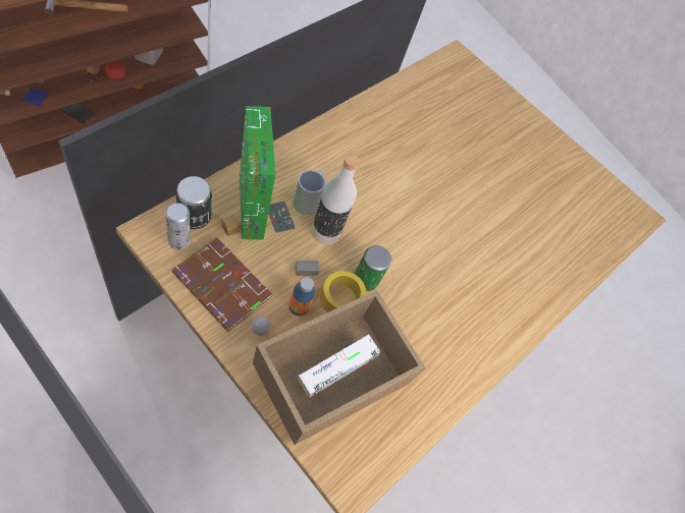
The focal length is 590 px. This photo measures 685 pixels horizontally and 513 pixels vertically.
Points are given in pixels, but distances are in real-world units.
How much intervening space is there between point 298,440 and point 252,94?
996 millimetres

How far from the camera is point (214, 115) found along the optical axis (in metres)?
1.636

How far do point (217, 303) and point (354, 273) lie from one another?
1.133 ft

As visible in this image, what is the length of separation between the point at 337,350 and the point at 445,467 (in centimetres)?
110.6

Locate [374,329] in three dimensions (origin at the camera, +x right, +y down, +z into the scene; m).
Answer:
(0.075, 0.171, 1.381)

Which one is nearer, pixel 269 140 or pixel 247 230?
pixel 269 140

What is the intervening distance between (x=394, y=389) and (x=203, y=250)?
551mm

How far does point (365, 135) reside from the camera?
1.693 meters

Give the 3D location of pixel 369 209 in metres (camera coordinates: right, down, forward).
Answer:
(0.071, -0.126, 1.572)

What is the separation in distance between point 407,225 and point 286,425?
62.6cm

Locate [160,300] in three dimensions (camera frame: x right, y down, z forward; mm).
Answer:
(-721, 176, 2289)

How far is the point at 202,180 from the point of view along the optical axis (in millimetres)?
1365

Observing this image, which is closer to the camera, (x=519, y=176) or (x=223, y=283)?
(x=223, y=283)

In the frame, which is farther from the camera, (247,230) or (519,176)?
(519,176)

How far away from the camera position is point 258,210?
4.390ft

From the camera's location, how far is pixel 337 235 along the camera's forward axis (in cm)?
146.8

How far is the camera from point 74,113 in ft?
7.906

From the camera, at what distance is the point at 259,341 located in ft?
4.365

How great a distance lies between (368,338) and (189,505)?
1.105 m

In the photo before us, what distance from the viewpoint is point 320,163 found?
161.2 centimetres

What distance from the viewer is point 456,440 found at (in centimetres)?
227.7

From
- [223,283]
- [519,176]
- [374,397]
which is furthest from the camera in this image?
[519,176]

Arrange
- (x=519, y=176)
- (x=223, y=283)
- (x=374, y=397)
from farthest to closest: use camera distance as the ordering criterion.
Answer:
(x=519, y=176), (x=223, y=283), (x=374, y=397)
